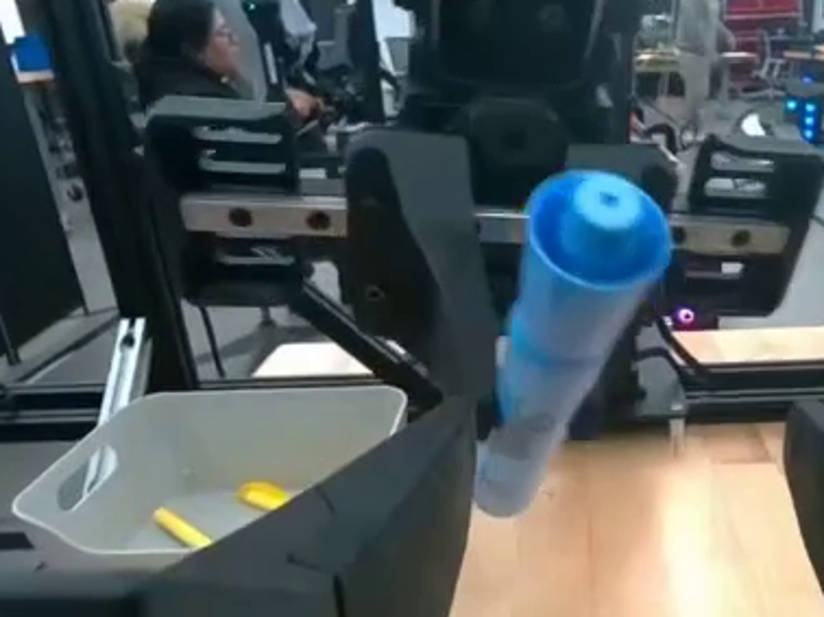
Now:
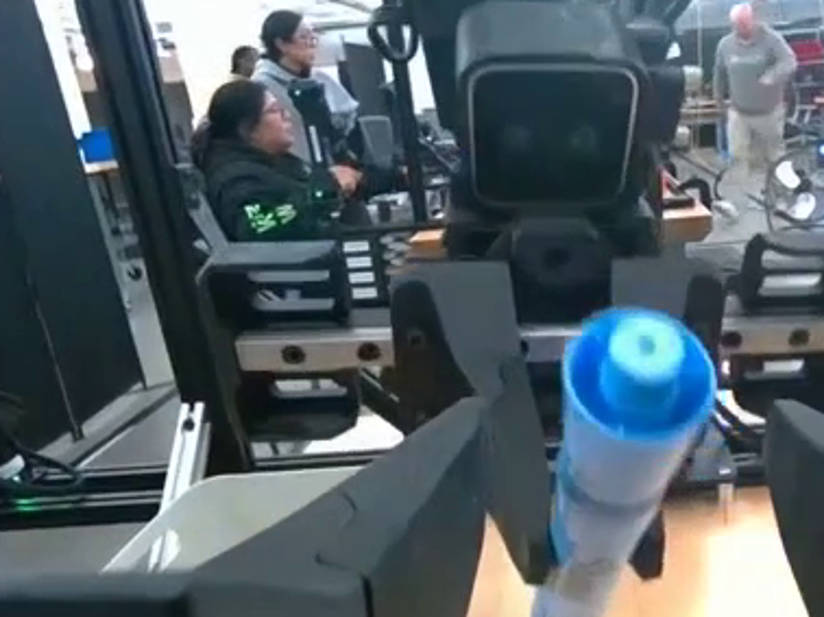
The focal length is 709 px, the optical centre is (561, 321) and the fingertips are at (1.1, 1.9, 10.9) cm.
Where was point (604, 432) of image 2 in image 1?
[563, 277]
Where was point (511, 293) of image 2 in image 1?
[468, 170]
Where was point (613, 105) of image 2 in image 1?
out of view
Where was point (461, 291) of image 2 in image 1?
[418, 161]
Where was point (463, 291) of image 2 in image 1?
[420, 162]
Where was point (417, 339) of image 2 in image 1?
[371, 208]
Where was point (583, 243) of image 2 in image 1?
[541, 123]
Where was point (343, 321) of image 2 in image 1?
[293, 188]
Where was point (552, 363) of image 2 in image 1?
[505, 244]
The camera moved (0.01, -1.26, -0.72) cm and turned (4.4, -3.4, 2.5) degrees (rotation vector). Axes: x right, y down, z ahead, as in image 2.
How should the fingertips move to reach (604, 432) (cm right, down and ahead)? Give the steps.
In image 1: (563, 277)
Lens distortion: small
With the camera's turn undone = (563, 277) rotated by (-4.4, 3.4, -2.5) degrees = (604, 331)
Disparity in y = 331 - 432 = -101 px
Pixels from centre = 331 - 321 = 10 px
Depth = (focal length * move down - pixels from centre * move ahead) / disparity = (709 * (-1.26) - 10 * (-0.72)) / (-101) = (-893.34 - (-7.2)) / (-101) = -886.14 / (-101) = 8.8 cm
Right of the camera = (x - centre x) * depth / focal length = (604 - 561) * 8.8 / 709 = 0.5 cm
Down from the camera = (y - centre y) * depth / focal length = (432 - 321) * 8.8 / 709 = 1.4 cm
From the fingertips = (right, down, depth) - fingertips = (0.5, 1.4, 8.8) - (1.1, 1.9, 10.9) = (-0.6, -0.5, -2.1) cm
Is that point where the fingertips would close? maybe
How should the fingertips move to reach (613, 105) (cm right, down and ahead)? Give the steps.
In image 1: out of view, so can't triangulate
Depth ≈ 19.7 cm
Right of the camera = (x - centre x) * depth / focal length = (613 - 561) * 19.7 / 709 = 1.4 cm
Down from the camera = (y - centre y) * depth / focal length = (105 - 321) * 19.7 / 709 = -6.0 cm
From the fingertips = (right, down, depth) - fingertips = (1.4, -6.0, 19.7) - (1.1, 1.9, 10.9) = (0.3, -7.9, 8.8) cm
Is that point where the fingertips would close? no
